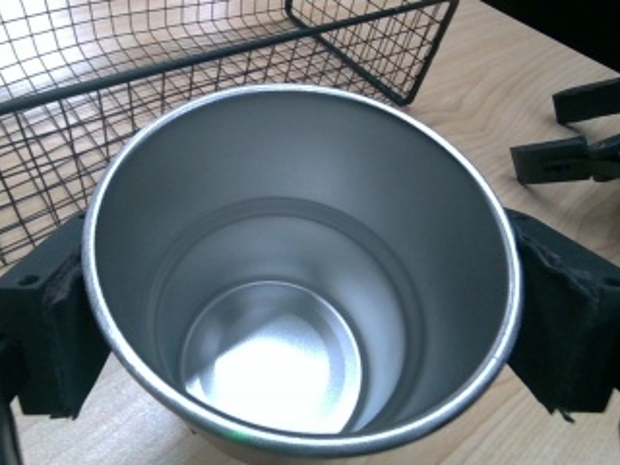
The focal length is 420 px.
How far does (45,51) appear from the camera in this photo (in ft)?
0.89

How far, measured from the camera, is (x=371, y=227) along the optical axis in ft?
0.36

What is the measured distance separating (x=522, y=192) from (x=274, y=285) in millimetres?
210

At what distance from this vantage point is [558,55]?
402 millimetres

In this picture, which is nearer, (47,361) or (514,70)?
(47,361)

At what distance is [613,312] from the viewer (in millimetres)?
69

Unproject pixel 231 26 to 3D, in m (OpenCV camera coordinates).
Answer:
(-0.063, -0.165, 0.332)

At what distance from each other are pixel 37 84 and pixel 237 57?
0.14 meters

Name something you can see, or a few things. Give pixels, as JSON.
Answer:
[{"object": "wire basket", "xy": [152, 74]}]

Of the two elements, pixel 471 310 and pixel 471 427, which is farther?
pixel 471 427

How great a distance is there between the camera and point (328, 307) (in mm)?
124

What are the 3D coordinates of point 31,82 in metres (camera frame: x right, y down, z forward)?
(-0.176, -0.095, 0.250)

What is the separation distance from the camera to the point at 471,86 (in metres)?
0.34

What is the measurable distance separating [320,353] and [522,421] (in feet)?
0.37

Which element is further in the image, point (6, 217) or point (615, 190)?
point (615, 190)

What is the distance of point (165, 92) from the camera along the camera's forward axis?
10.61 inches

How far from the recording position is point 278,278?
0.405ft

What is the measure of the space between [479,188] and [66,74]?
277mm
